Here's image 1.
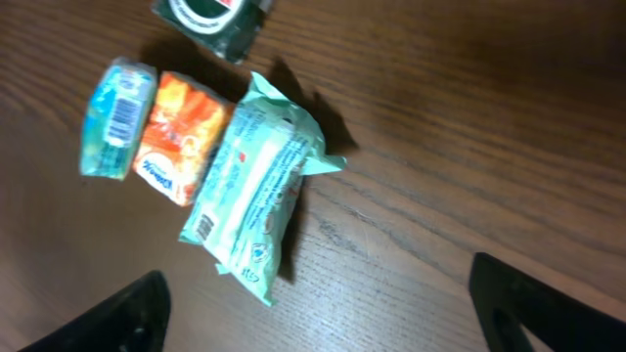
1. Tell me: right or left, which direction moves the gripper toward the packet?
left
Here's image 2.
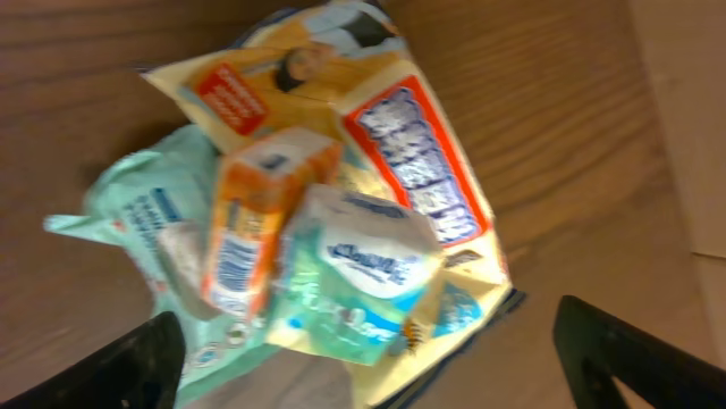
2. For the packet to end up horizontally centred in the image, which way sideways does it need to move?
right
